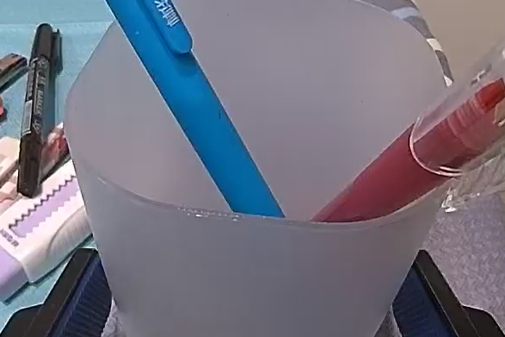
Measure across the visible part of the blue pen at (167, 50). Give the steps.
Actual size ≈ 1.1 cm
Endpoints: (143, 65), (190, 38)
Size in the image = √((190 − 143)² + (65 − 38)²) = 54 px
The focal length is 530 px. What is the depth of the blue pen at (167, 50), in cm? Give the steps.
Distance from the camera = focal length × actual size ÷ size in the image = 530 × 1.1 ÷ 54 = 10.8 cm
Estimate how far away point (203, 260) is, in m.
0.081
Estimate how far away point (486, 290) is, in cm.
16.7
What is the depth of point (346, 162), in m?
0.129
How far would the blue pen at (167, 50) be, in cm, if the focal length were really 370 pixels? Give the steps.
Distance from the camera = focal length × actual size ÷ size in the image = 370 × 1.1 ÷ 54 = 7.5 cm
